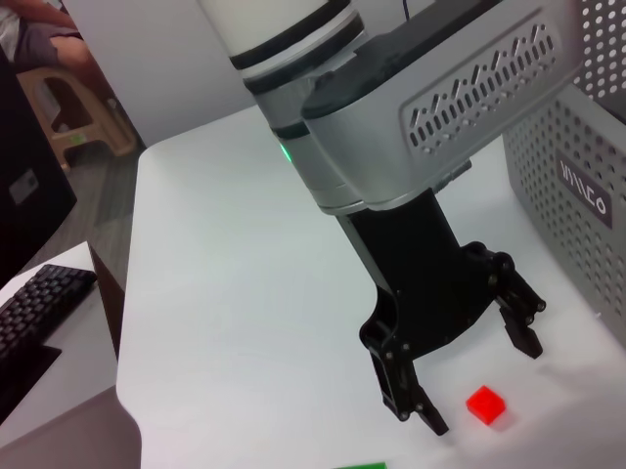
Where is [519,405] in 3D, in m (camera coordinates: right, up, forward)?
(0.118, -0.098, 0.350)

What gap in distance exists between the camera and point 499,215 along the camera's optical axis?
0.47 metres

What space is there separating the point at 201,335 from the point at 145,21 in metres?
0.44

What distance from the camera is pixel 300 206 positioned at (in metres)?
0.57

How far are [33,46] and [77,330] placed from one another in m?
1.81

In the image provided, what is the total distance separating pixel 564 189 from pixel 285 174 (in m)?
0.33

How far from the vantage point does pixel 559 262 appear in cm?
40.9

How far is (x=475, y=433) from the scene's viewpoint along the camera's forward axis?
13.62 inches

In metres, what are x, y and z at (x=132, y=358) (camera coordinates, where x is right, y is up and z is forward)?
(-0.151, -0.097, 0.484)

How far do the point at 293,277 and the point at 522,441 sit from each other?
0.22 metres

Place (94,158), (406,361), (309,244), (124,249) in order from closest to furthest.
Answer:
(406,361) < (309,244) < (124,249) < (94,158)

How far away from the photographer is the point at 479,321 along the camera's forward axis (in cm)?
40.1

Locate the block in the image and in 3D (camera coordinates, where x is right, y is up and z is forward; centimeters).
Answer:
(486, 405), at (9.7, -9.7, 34.6)

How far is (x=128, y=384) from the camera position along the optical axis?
1.520ft

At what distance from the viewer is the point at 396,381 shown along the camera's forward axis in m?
0.30

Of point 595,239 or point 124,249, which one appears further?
point 124,249

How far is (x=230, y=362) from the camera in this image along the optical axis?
1.466 feet

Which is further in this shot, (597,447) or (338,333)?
(338,333)
